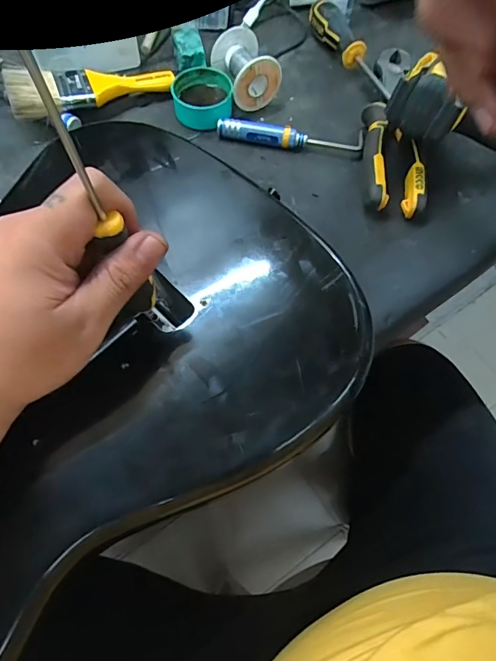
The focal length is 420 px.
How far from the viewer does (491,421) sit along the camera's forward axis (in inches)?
20.97

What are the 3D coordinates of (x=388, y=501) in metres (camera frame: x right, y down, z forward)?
(0.172, 0.209, 0.514)

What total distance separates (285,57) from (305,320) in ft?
1.239

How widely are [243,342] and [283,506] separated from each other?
0.820m

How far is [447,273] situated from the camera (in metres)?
0.378

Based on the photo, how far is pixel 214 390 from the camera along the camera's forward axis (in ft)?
0.834

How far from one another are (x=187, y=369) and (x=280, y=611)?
0.382 m

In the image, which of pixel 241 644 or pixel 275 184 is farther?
pixel 241 644

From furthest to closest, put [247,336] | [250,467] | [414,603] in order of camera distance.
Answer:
[414,603] > [247,336] > [250,467]

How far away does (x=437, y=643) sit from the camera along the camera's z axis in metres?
0.269

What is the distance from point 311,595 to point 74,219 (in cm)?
48.9

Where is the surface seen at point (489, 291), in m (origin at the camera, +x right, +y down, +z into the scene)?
(0.720, -0.115, 1.255)

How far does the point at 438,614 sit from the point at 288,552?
0.711 meters

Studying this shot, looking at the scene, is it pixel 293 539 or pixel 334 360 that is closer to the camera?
pixel 334 360

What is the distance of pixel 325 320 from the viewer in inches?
10.95

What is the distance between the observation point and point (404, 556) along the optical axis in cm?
48.3

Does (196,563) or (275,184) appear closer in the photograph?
(275,184)

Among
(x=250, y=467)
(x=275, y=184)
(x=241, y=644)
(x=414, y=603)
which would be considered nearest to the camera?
(x=250, y=467)

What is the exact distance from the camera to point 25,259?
0.637 feet

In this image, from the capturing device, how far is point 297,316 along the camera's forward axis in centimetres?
27.9

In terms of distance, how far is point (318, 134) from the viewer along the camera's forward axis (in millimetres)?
434

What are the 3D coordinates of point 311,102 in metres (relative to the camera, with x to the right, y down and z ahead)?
(0.069, -0.247, 0.458)

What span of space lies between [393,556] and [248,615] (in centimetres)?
18.1
